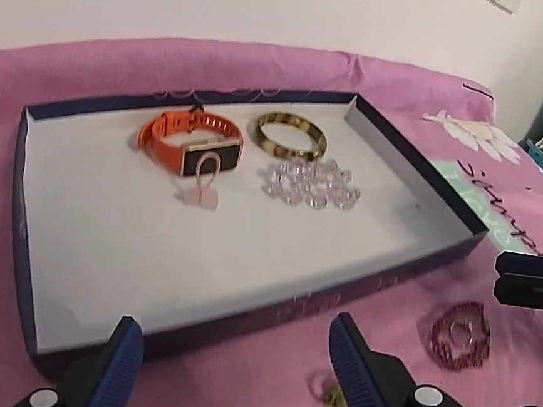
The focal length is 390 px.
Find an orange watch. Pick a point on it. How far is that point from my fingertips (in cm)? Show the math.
Where the fingertips would meet: pixel (233, 324), depth ≈ 13.1 cm
Orange watch: pixel (184, 158), depth ≈ 24.0 cm
Ahead = object depth − fingertip depth = 24.0 − 13.1 = 10.9 cm
Right of the fingertips ≈ -3.2 cm
Down from the fingertips ≈ -7.7 cm
Straight-line distance = √(ahead² + right² + down²) = √(10.9² + (-3.2)² + (-7.7)²) = 13.7 cm
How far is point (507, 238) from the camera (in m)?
0.294
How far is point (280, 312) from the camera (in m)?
0.175
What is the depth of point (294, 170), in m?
0.283
